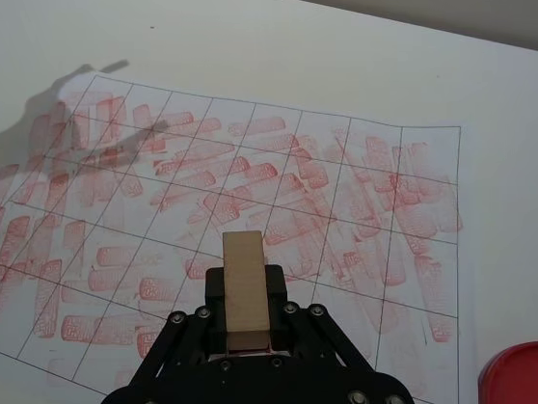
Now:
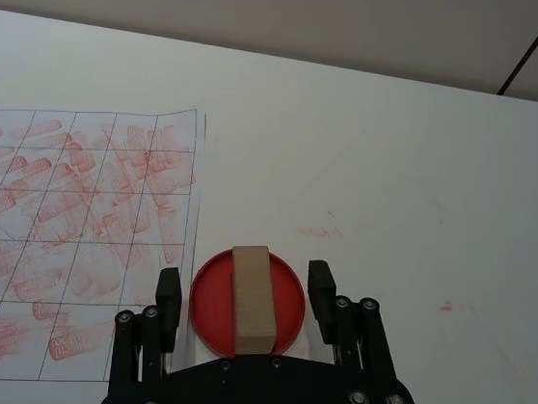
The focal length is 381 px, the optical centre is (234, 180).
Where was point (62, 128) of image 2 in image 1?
[286, 129]
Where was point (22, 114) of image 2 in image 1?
[242, 105]
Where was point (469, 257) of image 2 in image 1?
out of view
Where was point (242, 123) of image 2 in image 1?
[527, 154]
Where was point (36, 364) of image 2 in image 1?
out of view
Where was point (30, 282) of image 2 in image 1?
hidden
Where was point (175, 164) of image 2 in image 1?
[434, 198]
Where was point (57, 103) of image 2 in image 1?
[280, 97]
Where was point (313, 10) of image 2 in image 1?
out of view
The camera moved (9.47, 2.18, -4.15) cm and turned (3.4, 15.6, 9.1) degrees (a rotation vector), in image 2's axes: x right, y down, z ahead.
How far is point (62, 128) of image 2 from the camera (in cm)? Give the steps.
Same point in image 1: (286, 129)
Lens distortion: small
Corrected for the turn = (286, 129) rotated by (-3.4, -15.6, -9.1) degrees = (175, 153)
Shift in x = 175 − 62 = 113 px
Pixels from centre = 175 − 234 = -59 px
Depth = (focal length × move right − pixels from centre × move ahead) ÷ shift = (381 × 9.47 − (-59) × (-4.15)) ÷ 113 = (3608.07 − 244.85) ÷ 113 = 3363.22 ÷ 113 = 29.8 cm
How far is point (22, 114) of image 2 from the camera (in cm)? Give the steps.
Same point in image 1: (242, 105)
Lens distortion: small
Corrected for the turn = (242, 105) rotated by (-3.4, -15.6, -9.1) degrees = (126, 134)
Shift in x = 126 − 22 = 104 px
Pixels from centre = 126 − 234 = -108 px
Depth = (focal length × move right − pixels from centre × move ahead) ÷ shift = (381 × 9.47 − (-108) × (-4.15)) ÷ 104 = (3608.07 − 448.2) ÷ 104 = 3159.87 ÷ 104 = 30.4 cm
